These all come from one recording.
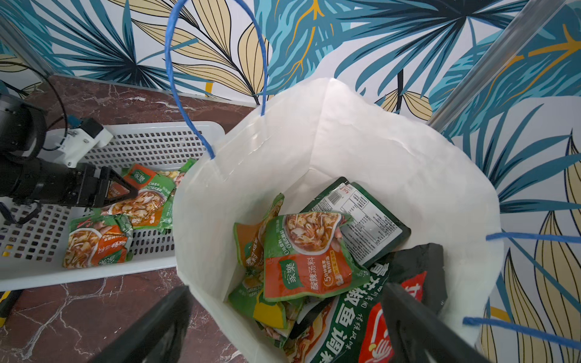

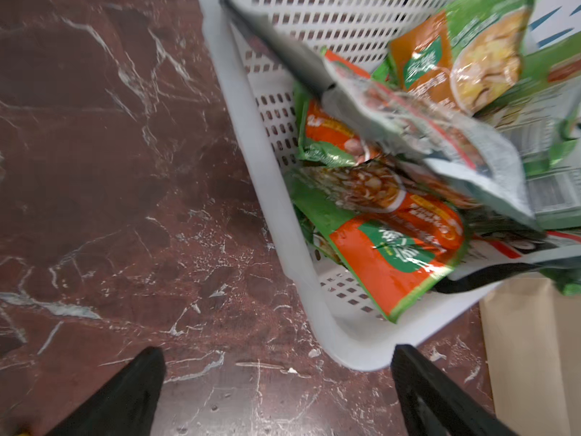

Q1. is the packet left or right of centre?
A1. right

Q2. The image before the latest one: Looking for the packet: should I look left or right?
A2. left

